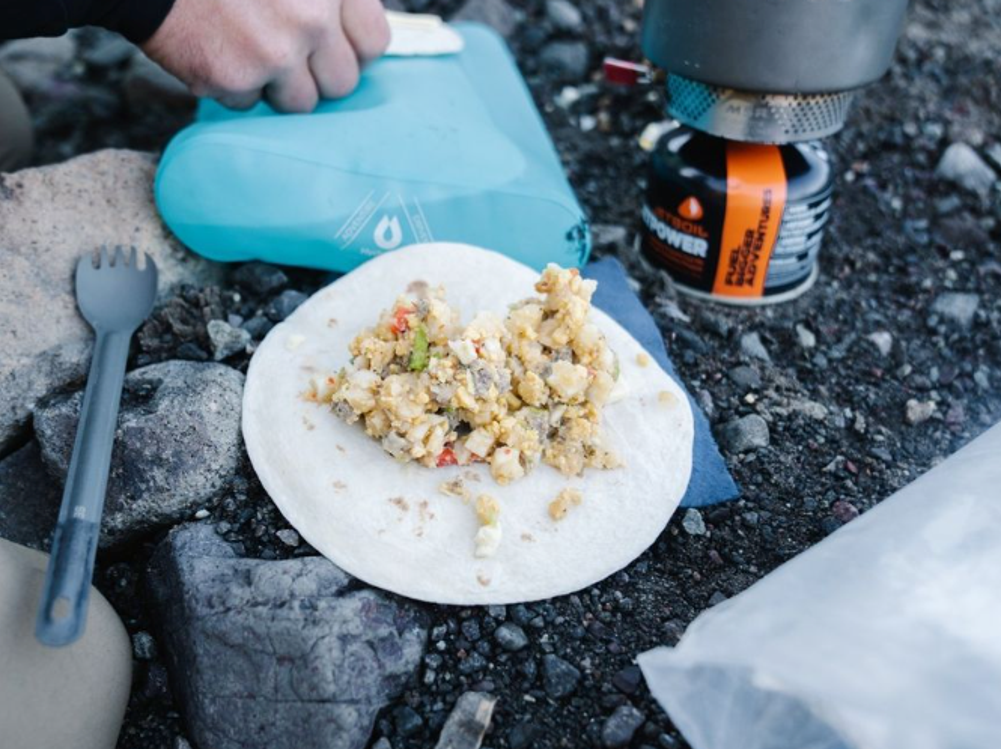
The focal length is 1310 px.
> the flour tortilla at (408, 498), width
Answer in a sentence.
From the image, the width of the flour tortilla at (408, 498) is estimated at 201 millimetres.
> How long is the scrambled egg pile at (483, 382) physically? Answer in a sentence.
The maximum extent of the scrambled egg pile at (483, 382) is roughly 138 millimetres.
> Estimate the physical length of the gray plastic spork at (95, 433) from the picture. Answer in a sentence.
End to end, the gray plastic spork at (95, 433) spans about 176 millimetres.
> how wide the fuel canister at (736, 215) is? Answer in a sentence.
The width across the fuel canister at (736, 215) works out to 99 millimetres.
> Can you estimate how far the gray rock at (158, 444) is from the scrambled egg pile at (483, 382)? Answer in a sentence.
The distance separating the scrambled egg pile at (483, 382) and the gray rock at (158, 444) is roughly 151 millimetres.
